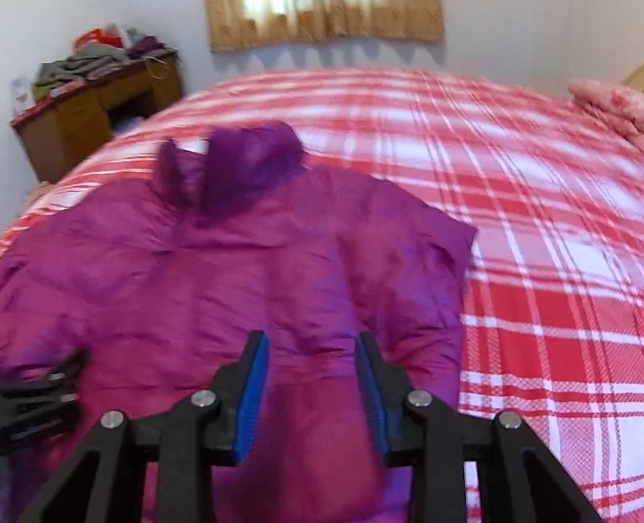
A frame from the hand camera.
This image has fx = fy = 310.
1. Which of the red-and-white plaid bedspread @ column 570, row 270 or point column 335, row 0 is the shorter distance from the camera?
The red-and-white plaid bedspread @ column 570, row 270 sits closer.
